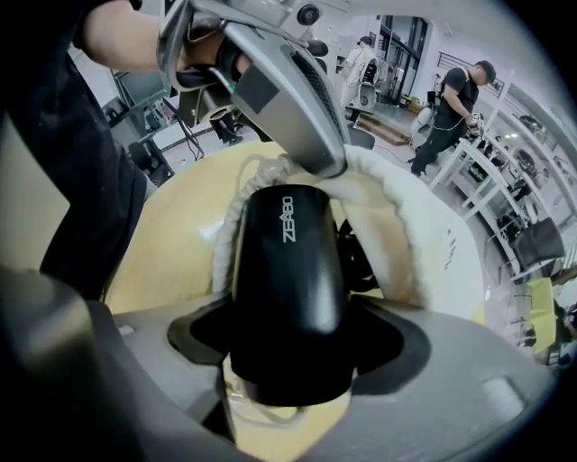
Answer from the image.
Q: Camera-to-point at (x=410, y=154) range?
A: 1.8 meters
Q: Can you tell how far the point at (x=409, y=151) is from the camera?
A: 1.8 meters
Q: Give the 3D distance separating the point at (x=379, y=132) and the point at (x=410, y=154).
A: 0.7 meters
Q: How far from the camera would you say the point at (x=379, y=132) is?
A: 2.0 meters
